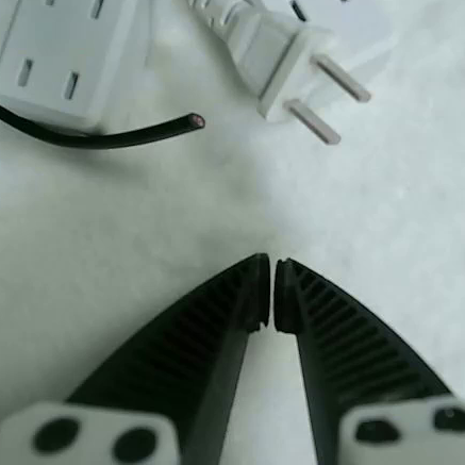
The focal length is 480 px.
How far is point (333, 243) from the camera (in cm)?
13.4
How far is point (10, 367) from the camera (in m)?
0.13
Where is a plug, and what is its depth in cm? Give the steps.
Location: (284, 63)
Edges: (256, 96), (291, 16)
Apparent span = √((291 − 256)² + (96 − 16)²) = 87 px
True span ≈ 2.2 cm
Depth = focal length × true span ÷ apparent span = 480 × 2.2 ÷ 87 = 12.1 cm
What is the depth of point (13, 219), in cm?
13.2
